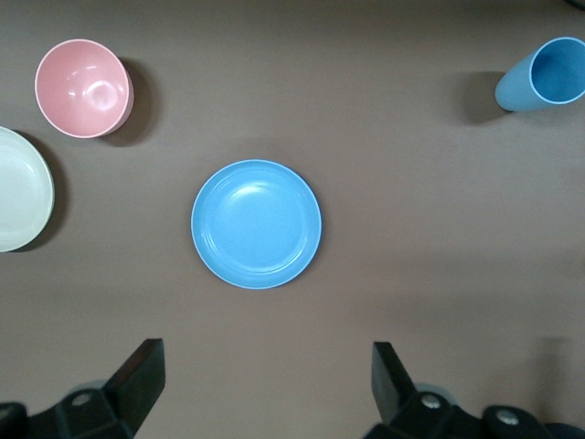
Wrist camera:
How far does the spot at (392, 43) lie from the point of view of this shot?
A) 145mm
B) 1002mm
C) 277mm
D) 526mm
D
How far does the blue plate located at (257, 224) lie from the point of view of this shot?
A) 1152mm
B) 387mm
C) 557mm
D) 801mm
C
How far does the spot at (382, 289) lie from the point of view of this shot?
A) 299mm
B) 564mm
B
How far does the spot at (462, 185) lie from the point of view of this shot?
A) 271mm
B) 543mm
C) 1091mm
B
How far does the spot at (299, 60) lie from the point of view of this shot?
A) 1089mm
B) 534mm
B
